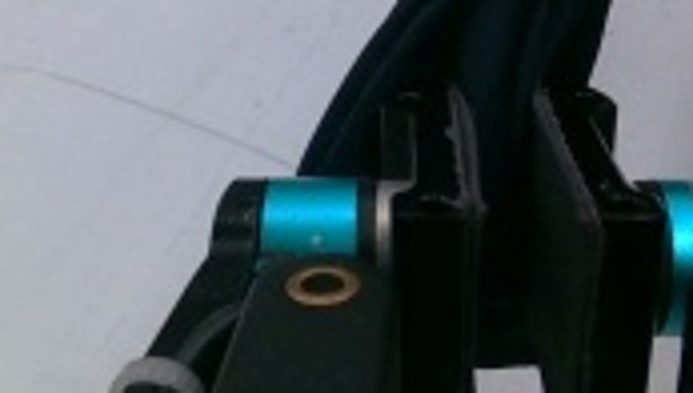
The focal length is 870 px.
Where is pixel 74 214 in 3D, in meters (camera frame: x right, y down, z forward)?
(-0.083, 0.005, 0.275)

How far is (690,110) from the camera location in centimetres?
29.4

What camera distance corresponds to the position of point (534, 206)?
0.291ft

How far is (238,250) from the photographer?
82mm

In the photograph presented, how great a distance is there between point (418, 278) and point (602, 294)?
0.053 ft

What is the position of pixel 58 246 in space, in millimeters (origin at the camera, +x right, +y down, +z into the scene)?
(-85, 14, 268)

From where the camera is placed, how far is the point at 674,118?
292 millimetres

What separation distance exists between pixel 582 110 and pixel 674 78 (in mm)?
238

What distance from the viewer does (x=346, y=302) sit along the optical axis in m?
0.067

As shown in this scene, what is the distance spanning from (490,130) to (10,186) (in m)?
0.227

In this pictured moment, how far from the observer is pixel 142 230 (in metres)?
0.271

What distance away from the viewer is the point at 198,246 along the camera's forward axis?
0.875ft

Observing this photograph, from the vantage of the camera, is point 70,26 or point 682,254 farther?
point 70,26

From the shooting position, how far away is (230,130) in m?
0.293

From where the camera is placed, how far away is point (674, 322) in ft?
0.246

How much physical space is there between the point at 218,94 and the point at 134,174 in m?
0.041

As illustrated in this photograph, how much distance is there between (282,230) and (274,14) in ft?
0.839

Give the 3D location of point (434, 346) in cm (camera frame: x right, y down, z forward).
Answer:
(0.8, 1.4, 8.1)
